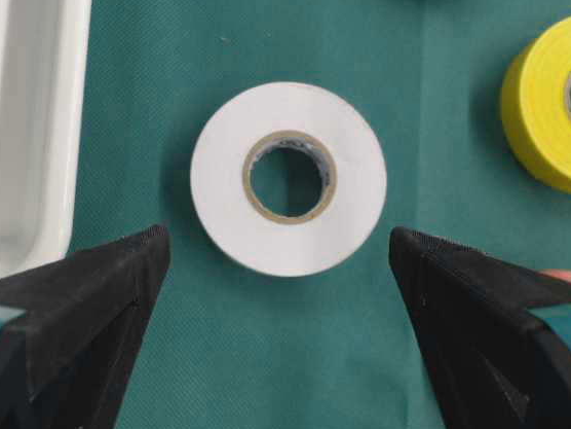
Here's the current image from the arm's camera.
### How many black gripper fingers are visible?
Two

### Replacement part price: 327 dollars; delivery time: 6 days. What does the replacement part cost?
The replacement part costs 327 dollars.

### The white roll at (359,192) is how far from the camera?
25.6 cm

### Between the surface at (379,261) and the white roll at (359,192), what's the distance?
3.4 cm

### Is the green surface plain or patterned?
Plain

### Let me check the distance from the surface at (376,350) to the surface at (151,332).
9.1 cm

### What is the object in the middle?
It is a roll of white tape.

### Determine the distance from the yellow roll at (539,116) to the surface at (260,230).
12.4 cm

